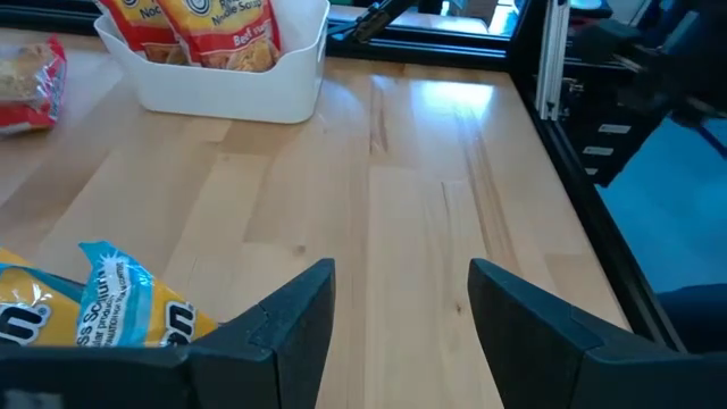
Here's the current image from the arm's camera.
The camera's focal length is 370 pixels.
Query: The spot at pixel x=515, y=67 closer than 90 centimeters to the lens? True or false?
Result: true
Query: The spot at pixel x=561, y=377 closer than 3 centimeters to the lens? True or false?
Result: false
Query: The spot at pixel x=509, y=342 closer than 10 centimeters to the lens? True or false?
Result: true
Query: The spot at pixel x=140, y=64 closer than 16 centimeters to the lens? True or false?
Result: false
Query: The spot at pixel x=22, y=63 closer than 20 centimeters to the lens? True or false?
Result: false
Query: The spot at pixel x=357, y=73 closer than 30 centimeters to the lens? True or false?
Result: false
